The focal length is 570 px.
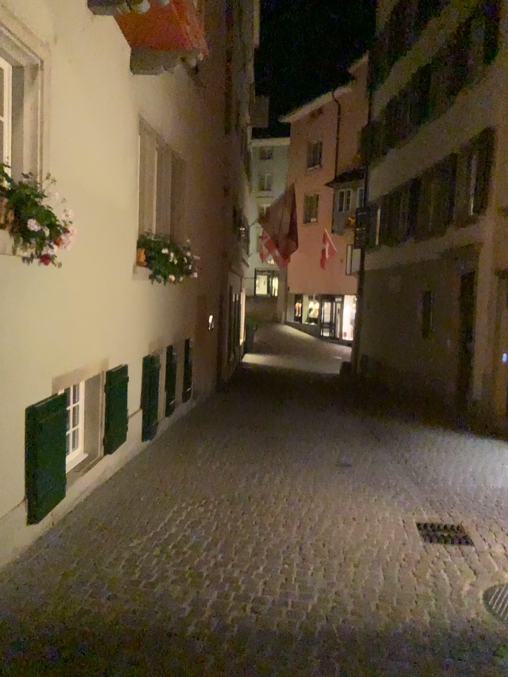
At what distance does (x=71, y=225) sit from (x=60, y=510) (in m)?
2.25

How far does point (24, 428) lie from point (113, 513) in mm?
1240

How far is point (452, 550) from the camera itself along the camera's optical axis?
14.0 feet

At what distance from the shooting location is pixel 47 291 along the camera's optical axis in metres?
4.04

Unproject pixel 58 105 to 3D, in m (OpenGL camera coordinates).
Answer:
(-1.38, 1.60, -4.02)

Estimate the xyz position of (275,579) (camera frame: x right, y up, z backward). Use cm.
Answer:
(14, -157, -359)

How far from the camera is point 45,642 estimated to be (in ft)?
9.06

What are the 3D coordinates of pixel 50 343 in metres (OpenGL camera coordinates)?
(-1.48, -0.09, -4.14)

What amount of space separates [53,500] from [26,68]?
10.0ft

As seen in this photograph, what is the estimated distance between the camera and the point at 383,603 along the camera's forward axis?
11.1 ft

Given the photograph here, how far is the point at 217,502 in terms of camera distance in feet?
16.3

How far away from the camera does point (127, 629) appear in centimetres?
293

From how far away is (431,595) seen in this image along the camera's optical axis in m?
3.54

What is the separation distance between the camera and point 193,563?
12.3ft

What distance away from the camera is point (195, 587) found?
3.42 m

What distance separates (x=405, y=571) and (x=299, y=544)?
767mm
